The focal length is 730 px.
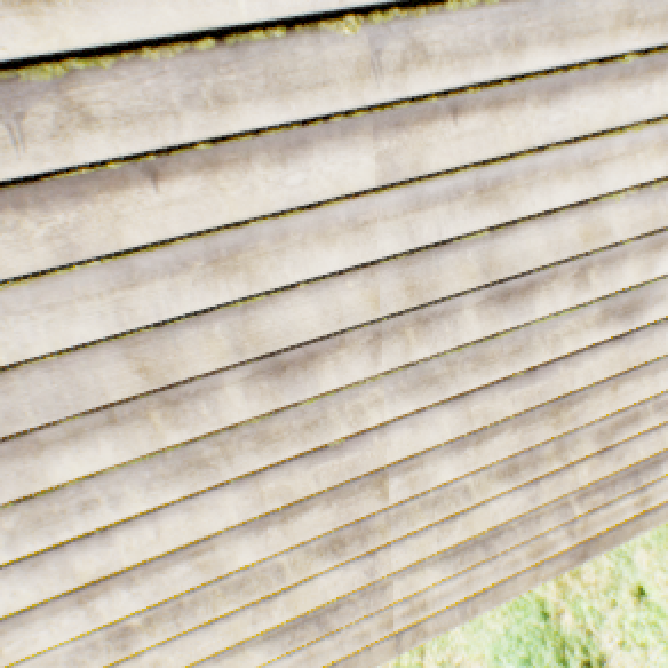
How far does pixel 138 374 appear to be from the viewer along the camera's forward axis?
2.07m

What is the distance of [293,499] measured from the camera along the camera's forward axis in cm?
263

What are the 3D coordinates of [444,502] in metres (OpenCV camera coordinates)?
(0.47, 0.70, 3.03)

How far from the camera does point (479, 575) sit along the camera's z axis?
11.5 ft

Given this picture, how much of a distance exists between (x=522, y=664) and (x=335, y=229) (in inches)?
101

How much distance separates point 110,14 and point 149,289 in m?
0.67

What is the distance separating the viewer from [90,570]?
8.00 ft

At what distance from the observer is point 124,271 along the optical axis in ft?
6.16

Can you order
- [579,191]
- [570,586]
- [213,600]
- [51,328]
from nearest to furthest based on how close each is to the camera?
1. [51,328]
2. [579,191]
3. [213,600]
4. [570,586]

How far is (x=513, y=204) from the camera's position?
2.24 meters

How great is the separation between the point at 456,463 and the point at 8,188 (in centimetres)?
192

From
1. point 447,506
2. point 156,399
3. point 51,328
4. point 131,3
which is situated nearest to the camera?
point 131,3

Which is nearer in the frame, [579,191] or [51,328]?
[51,328]

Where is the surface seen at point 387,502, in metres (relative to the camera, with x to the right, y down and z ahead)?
(0.22, 0.65, 2.87)

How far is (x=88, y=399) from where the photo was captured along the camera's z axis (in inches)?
81.0

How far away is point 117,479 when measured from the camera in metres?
2.26

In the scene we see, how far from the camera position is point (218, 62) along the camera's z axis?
5.46ft

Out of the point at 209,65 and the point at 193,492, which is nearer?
the point at 209,65

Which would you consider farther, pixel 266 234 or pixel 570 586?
pixel 570 586

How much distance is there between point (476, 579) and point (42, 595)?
198cm

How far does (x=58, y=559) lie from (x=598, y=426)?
220 centimetres

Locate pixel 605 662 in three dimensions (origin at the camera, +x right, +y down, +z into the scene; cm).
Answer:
(133, 159, 349)

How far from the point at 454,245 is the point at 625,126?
67 centimetres
